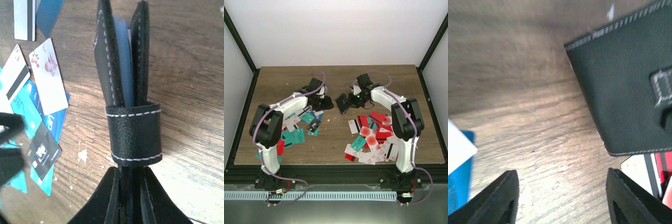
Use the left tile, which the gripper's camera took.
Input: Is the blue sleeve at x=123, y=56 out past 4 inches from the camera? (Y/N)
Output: N
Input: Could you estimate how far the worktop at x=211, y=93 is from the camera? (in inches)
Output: 4.8 inches
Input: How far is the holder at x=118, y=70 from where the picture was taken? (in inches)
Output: 2.7 inches
